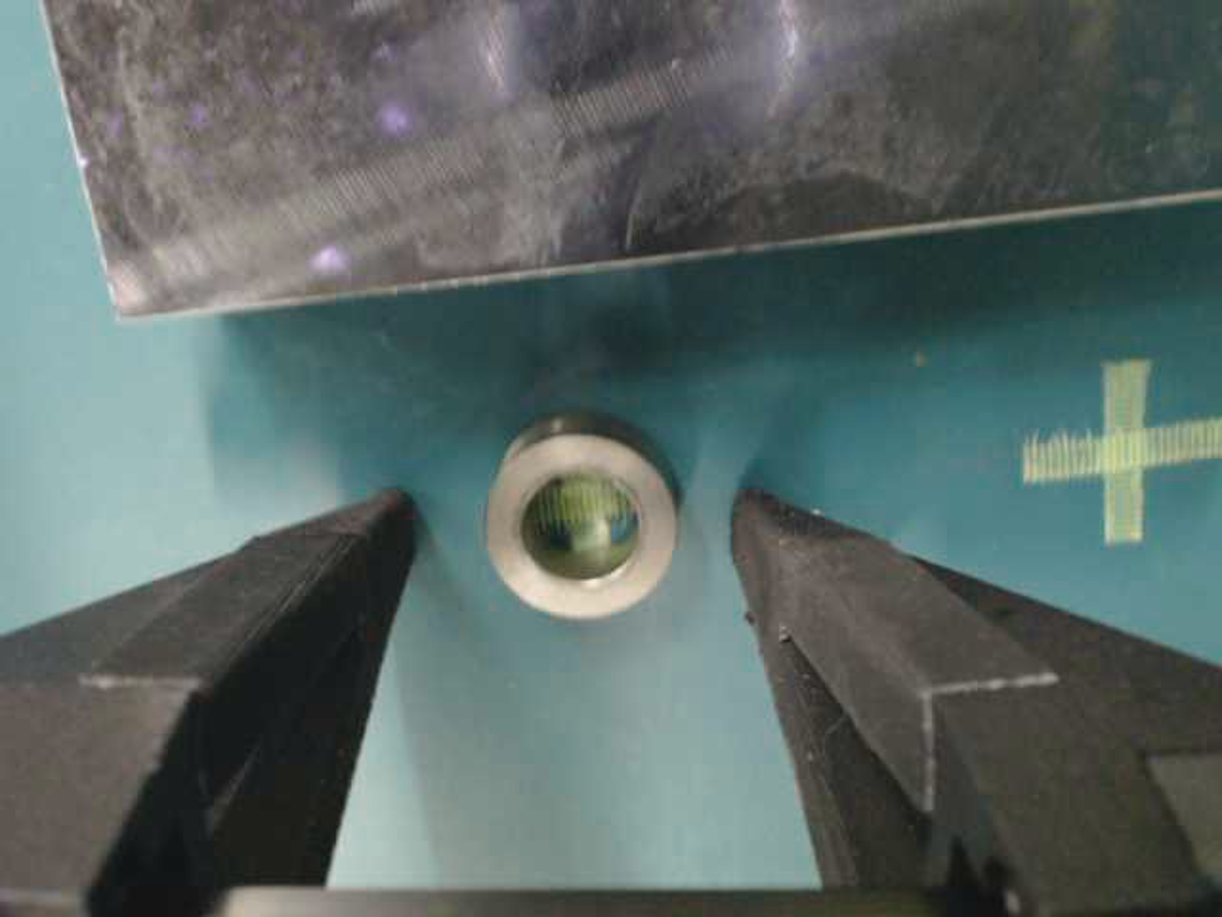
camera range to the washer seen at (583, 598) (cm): 16.1
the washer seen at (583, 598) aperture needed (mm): 24
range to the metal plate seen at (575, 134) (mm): 127
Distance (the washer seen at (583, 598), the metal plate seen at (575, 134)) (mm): 61
